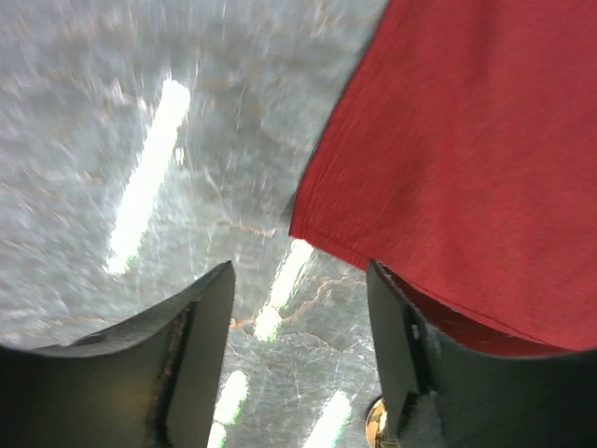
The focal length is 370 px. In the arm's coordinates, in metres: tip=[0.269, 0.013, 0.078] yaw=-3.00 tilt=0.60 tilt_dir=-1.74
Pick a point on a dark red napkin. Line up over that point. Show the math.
Dark red napkin: at (451, 175)
Where the gripper would land: (275, 219)
Offset right in the image ≈ 0.112 m
Offset up in the image ≈ 0.022 m
Image right, in the arm's axes = (cos(yaw), sin(yaw)) = (cos(-3.00), sin(-3.00)) = (-0.990, -0.141)
Image up, in the arm's axes = (-sin(yaw), cos(yaw)) = (0.141, -0.990)
Move = offset right × image right + offset up × image up = 0.112 × (-0.990, -0.141) + 0.022 × (0.141, -0.990) = (-0.108, -0.038) m
Target = tip + move = (0.269, 0.013) + (-0.108, -0.038) = (0.161, -0.025) m
Length of the move = √((-0.108)² + (-0.038)²) = 0.114 m
Lined up before the move (within 0.02 m)? 0.114 ≥ 0.02, so no
